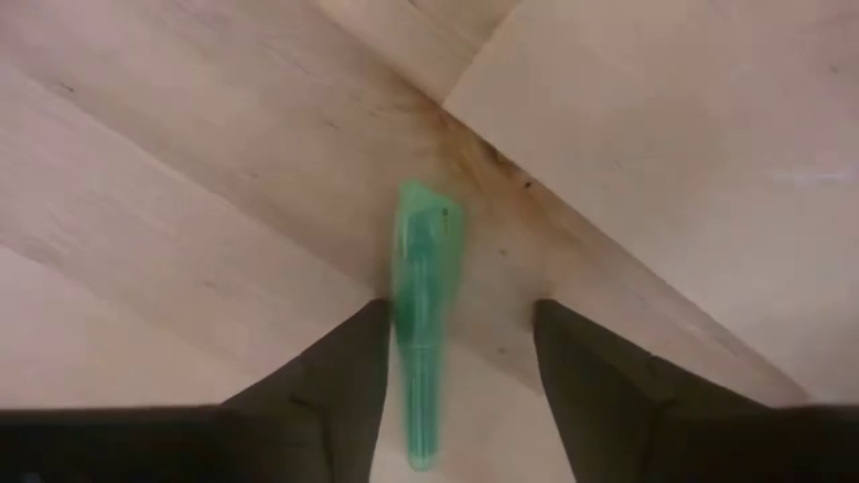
Where does the green marker @ x=423, y=322 sit laterally compared with the fingertips? -> left 1.1 cm
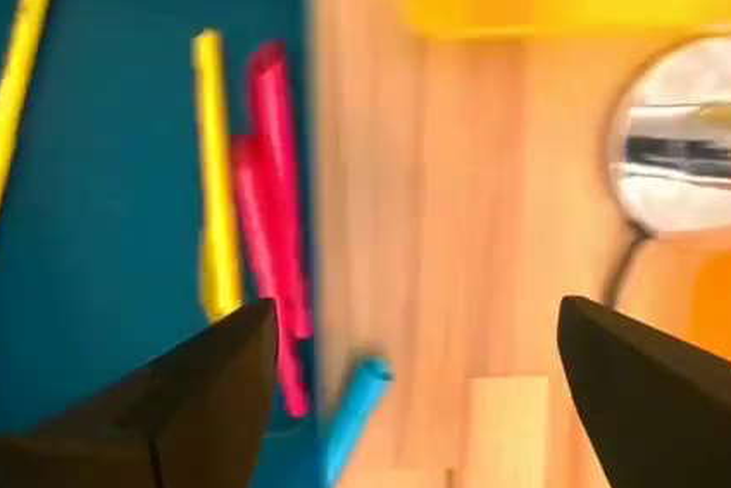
Where does the light blue marker @ x=356, y=406 sit laterally compared with the fingertips? -> left 1.9 cm
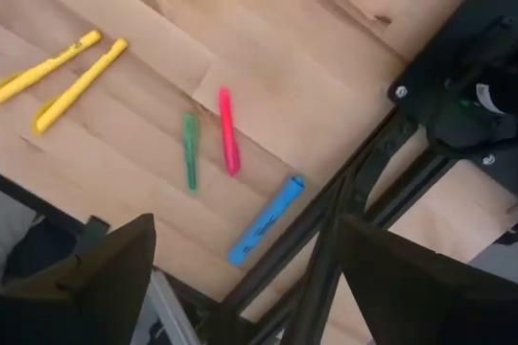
Where does the slanted blue marker @ x=268, y=219 sit laterally compared with the fingertips? -> right 4.2 cm
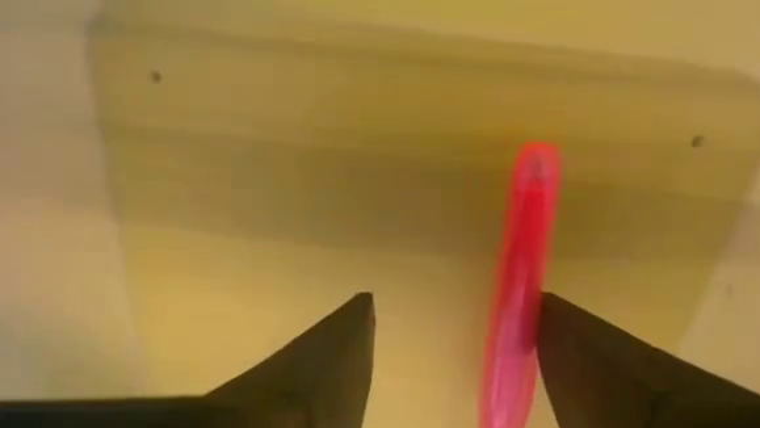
Where does the blurred red marker @ x=515, y=302 sit laterally compared with the fingertips? -> right 1.6 cm
